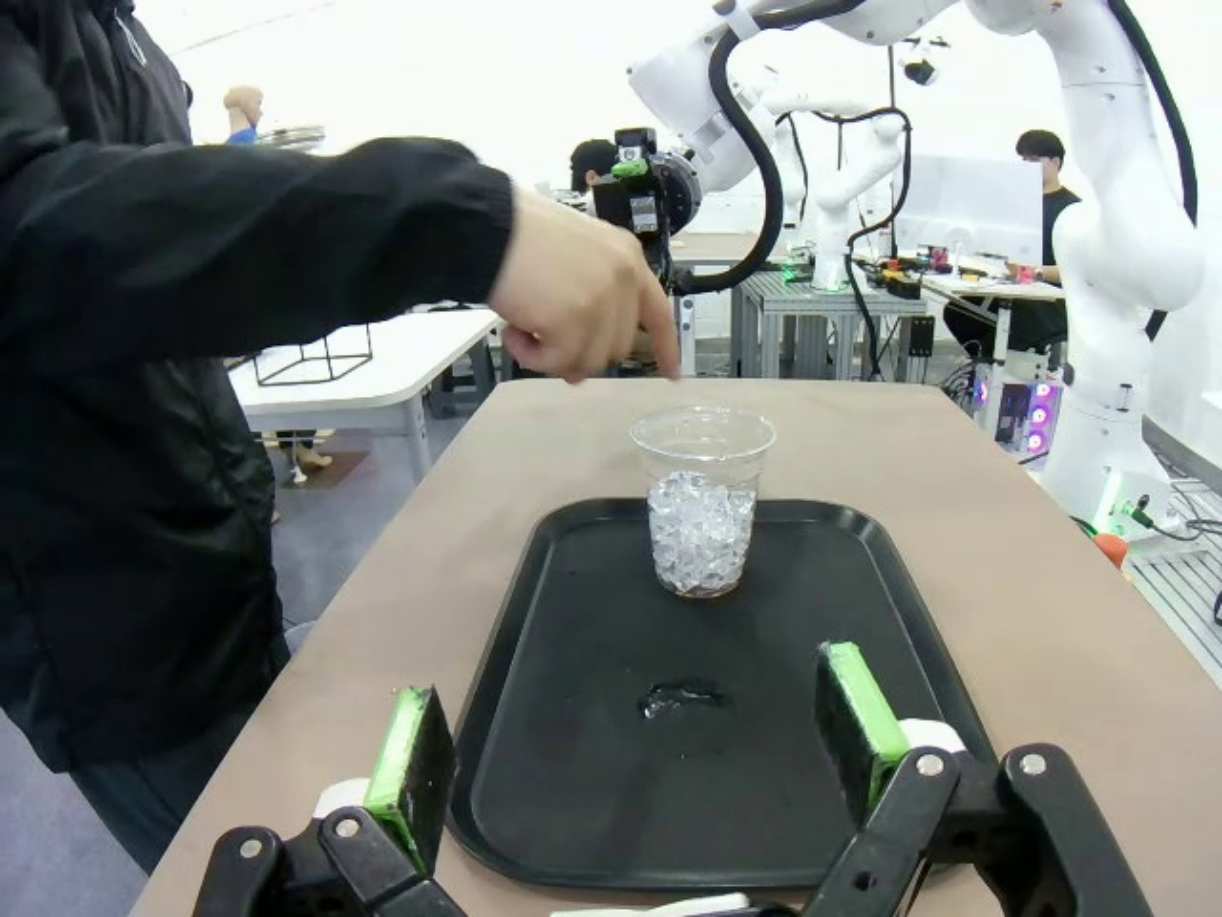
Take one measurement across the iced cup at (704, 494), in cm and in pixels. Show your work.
True size ≈ 12.7 cm
Edges: (704, 407), (704, 597)
Apparent size = 597 - 407 = 190 px
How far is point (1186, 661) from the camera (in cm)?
33.1
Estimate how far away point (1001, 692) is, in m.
0.344
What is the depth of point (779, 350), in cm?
249.5
